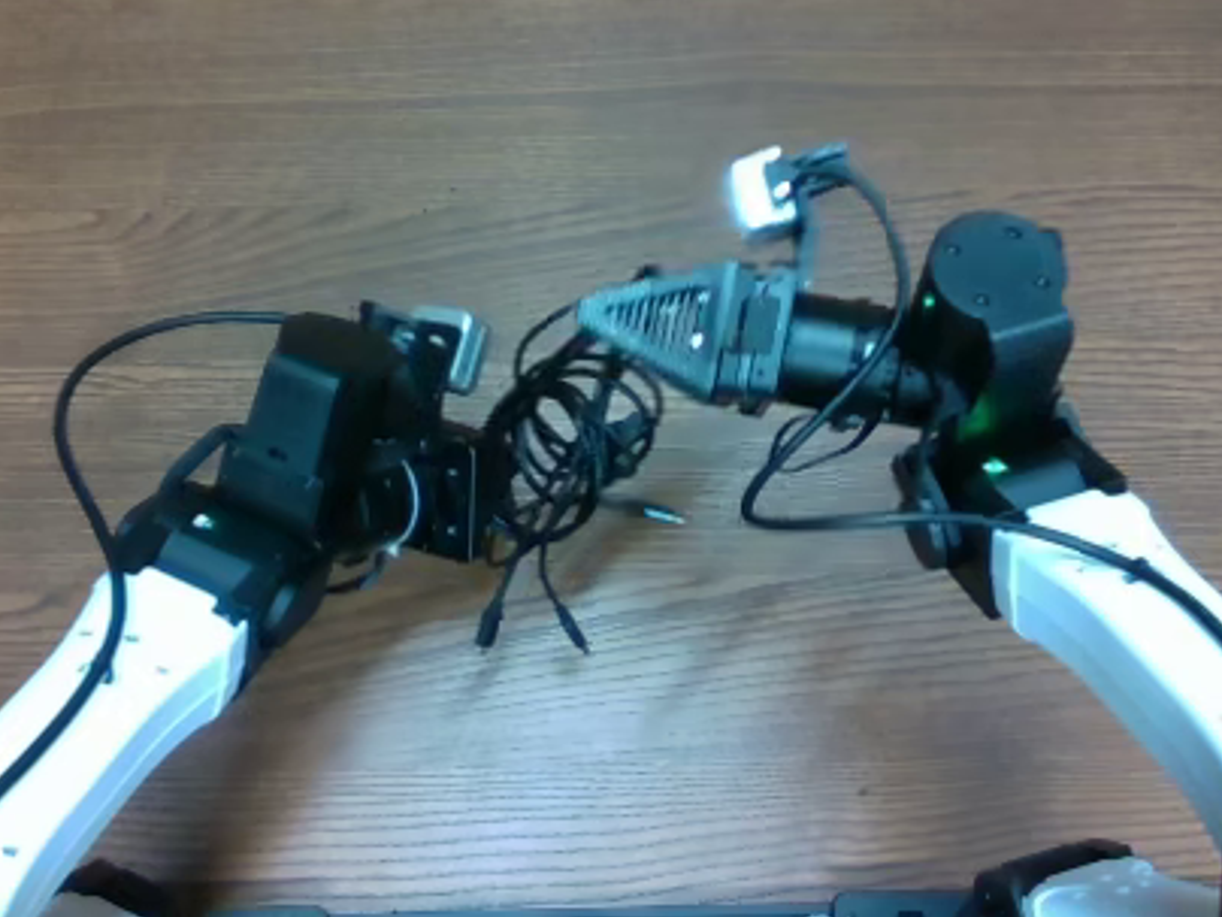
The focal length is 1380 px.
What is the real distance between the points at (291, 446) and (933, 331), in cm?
28.7
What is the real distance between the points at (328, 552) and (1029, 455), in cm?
32.0
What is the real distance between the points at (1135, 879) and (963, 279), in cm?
29.8
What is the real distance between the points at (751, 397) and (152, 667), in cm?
29.2
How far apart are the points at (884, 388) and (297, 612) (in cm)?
29.3
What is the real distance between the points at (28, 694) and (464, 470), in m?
0.268
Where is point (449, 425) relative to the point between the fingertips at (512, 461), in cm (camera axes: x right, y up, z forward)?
-3.5, 2.3, -7.3
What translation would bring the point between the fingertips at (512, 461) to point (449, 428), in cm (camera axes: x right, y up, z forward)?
-3.5, 2.2, -8.1
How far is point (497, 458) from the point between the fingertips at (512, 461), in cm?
9.2
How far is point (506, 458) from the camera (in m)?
0.800
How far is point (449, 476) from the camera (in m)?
0.719
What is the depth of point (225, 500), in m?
0.636
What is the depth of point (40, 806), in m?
0.469
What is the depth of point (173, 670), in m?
0.530
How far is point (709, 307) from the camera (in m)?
0.679
